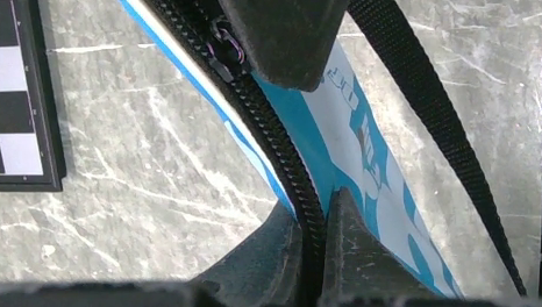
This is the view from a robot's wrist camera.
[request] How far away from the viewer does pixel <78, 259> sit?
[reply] Roughly 493 millimeters.
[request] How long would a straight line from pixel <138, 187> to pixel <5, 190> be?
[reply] Close to 114 millimeters.
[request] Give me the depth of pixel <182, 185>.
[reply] Roughly 443 millimeters.
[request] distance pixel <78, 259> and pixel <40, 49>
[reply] Roughly 192 millimeters.
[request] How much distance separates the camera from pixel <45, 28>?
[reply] 441 millimeters from the camera.
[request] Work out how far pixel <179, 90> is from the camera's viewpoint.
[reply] I'd estimate 421 millimeters.
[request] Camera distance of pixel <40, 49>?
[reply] I'd estimate 434 millimeters.
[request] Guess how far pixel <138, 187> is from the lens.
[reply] About 456 millimeters.
